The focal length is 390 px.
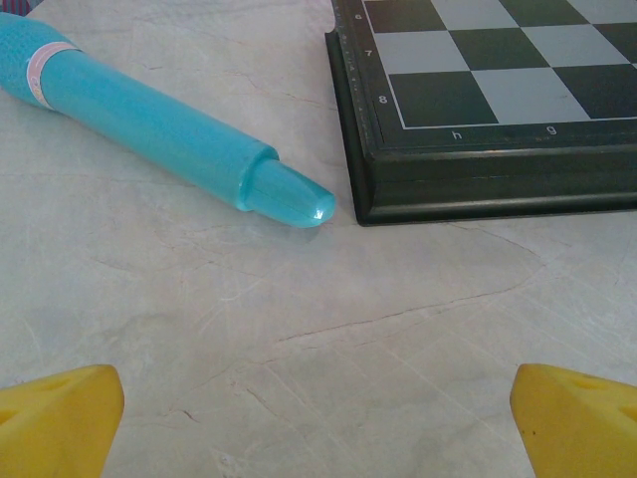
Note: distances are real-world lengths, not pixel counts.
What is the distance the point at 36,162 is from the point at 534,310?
0.254 meters

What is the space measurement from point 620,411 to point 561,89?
15.9 cm

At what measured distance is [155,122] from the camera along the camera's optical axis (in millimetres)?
182

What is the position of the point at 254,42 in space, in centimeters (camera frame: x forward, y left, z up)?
(28.4, 4.3, 14.5)

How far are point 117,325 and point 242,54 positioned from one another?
0.205 meters

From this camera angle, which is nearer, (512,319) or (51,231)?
(512,319)

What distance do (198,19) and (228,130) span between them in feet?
0.615

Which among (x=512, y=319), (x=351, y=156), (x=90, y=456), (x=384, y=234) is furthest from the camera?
(x=351, y=156)

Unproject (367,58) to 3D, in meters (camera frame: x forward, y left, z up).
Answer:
(0.192, -0.027, 0.090)

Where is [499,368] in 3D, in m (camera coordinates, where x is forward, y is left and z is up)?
(0.142, -0.068, -0.047)

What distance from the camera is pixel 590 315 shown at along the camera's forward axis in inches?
6.08

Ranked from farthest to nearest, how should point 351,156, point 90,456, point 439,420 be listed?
point 351,156 → point 439,420 → point 90,456

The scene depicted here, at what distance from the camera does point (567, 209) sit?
0.600ft

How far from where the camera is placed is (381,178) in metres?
0.164

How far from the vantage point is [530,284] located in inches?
6.42

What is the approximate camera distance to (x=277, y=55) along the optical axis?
0.890ft

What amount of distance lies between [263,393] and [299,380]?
1.3 centimetres

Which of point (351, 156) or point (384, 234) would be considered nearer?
point (384, 234)

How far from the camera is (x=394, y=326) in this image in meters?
0.152

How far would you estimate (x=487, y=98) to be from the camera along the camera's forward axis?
0.566 ft

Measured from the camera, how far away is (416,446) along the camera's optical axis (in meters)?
0.127

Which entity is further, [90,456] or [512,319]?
[512,319]
